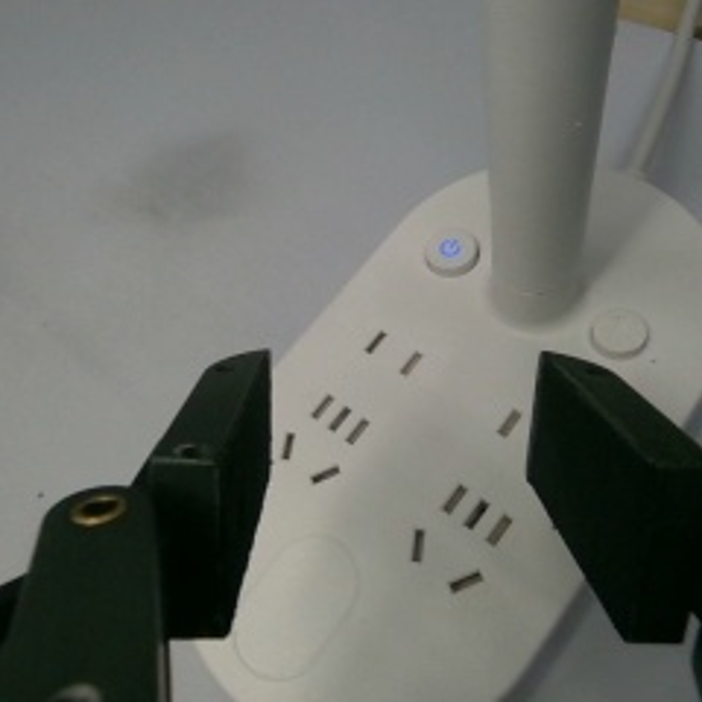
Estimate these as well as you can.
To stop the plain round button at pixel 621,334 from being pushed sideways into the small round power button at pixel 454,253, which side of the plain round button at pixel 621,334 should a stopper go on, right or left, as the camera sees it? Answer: Left
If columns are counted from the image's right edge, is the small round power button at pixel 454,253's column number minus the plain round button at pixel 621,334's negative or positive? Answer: Positive
